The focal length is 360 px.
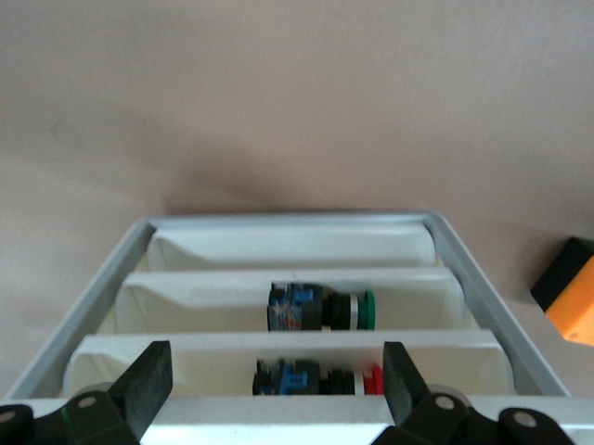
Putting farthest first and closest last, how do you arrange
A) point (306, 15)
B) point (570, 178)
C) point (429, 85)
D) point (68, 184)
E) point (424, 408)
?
point (68, 184) → point (570, 178) → point (429, 85) → point (306, 15) → point (424, 408)

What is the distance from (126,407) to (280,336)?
0.113m

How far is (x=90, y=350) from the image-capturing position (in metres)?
0.211

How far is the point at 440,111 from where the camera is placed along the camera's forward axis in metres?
0.291

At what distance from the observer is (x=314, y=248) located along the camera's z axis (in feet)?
1.123

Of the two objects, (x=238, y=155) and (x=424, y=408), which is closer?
(x=424, y=408)

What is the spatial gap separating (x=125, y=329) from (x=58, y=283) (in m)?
0.203

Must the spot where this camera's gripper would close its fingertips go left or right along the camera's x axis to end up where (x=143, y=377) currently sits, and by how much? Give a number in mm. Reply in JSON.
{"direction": "left", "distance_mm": 44}

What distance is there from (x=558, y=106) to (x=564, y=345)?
30.1 centimetres

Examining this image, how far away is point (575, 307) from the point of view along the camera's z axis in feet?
1.085

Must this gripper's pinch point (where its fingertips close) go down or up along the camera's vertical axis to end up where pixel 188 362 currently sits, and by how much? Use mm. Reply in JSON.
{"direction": "down", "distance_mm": 20}

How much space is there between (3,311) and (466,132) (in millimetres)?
545

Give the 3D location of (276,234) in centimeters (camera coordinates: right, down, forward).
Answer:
(-2.2, 0.7, 33.6)

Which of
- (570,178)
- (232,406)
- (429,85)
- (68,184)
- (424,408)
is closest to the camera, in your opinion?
(424,408)

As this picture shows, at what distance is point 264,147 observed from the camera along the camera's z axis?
313 mm

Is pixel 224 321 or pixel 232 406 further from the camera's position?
pixel 224 321

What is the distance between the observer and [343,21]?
0.853ft

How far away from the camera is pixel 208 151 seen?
0.316 m

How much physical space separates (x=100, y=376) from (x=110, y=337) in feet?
0.079

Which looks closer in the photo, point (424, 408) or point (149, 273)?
point (424, 408)

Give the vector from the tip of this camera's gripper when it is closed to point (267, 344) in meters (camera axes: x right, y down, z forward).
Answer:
(-0.009, 0.008, 0.049)

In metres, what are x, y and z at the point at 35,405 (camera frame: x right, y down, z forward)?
(-0.129, 0.087, 0.174)

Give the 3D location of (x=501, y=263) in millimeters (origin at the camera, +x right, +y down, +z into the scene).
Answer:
(208, 39, 369)

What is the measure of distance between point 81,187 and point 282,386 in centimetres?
27.0

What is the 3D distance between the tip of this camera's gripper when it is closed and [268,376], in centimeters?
6.1

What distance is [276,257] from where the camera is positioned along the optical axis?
0.349 meters

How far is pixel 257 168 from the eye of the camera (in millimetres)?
323
